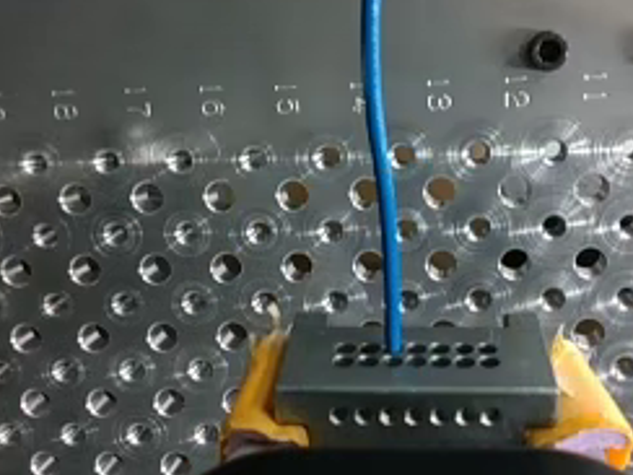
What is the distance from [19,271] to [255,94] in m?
0.087

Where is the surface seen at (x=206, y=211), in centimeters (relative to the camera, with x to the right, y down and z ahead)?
(-3.0, -0.7, 21.9)

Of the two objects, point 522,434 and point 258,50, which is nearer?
point 522,434

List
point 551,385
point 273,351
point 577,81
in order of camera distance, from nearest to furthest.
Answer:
point 551,385
point 273,351
point 577,81

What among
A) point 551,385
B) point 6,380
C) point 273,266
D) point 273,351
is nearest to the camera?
point 551,385

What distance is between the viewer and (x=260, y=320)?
0.223 m

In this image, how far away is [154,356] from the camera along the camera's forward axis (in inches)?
9.10

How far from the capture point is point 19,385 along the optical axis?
0.240 meters

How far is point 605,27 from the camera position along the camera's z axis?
7.49 inches

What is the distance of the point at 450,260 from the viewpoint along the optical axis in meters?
0.212

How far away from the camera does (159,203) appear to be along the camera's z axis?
221 mm

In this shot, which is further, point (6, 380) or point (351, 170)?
point (6, 380)

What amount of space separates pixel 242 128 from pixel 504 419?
0.126 m

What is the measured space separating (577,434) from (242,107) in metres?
0.134

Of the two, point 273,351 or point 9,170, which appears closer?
point 273,351

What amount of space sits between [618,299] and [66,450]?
167 mm

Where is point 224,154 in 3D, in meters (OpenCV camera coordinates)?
(-0.024, -0.022, 0.215)

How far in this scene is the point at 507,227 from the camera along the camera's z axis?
20.5 cm

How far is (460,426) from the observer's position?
0.357 ft

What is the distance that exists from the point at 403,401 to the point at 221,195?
12.2 centimetres

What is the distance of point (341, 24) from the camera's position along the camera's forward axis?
0.202 m

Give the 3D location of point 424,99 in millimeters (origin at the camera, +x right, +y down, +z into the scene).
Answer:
(28, -36, 202)

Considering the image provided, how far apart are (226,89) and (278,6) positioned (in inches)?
1.00
